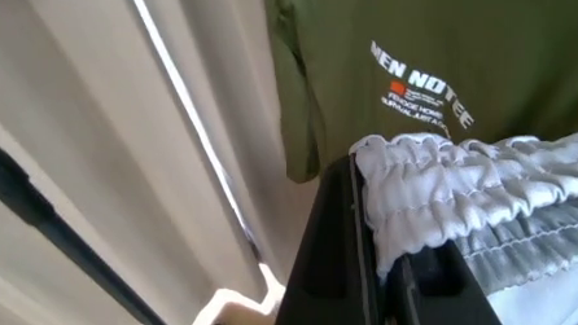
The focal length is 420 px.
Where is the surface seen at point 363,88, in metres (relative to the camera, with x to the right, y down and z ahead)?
(0.084, -0.083, 0.473)

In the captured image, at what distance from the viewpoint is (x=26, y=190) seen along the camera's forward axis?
1.212ft

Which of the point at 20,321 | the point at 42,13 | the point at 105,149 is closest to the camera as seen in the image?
the point at 42,13

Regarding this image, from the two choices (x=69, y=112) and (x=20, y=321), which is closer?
(x=69, y=112)

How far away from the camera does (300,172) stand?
702 millimetres

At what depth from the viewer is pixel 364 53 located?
0.441 metres

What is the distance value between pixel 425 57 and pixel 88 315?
0.879 metres

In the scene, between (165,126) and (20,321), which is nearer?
(165,126)

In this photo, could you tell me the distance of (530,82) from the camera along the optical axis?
1.169 ft

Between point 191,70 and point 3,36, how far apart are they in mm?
206

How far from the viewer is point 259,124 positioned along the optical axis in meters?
0.721

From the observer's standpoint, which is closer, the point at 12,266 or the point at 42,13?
the point at 42,13

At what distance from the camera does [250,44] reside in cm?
62.3

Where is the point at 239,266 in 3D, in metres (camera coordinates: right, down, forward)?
(-0.114, 0.240, 0.983)

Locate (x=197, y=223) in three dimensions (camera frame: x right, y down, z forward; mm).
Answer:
(-181, 122, 864)

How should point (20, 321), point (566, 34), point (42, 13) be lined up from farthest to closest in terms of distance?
point (20, 321)
point (42, 13)
point (566, 34)

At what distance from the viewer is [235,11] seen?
1.916 ft

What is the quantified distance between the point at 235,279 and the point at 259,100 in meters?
0.521

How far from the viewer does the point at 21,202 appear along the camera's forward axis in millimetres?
372

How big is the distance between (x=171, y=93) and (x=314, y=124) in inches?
8.23

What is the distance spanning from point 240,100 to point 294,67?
16.4 centimetres

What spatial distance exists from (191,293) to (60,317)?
26.8cm

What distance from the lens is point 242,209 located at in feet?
2.781
